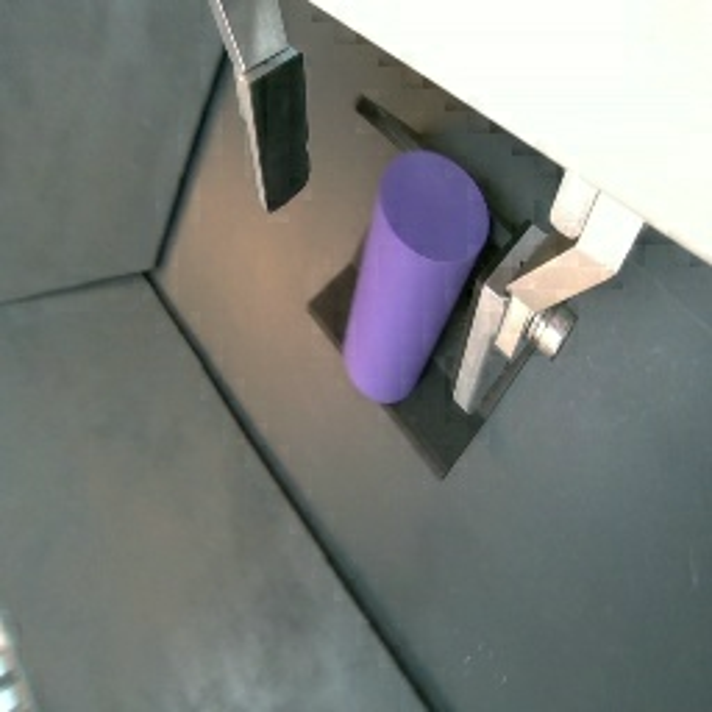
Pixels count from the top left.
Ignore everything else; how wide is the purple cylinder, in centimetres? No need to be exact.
~5 centimeters
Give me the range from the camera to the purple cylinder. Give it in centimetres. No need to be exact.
~18 centimeters
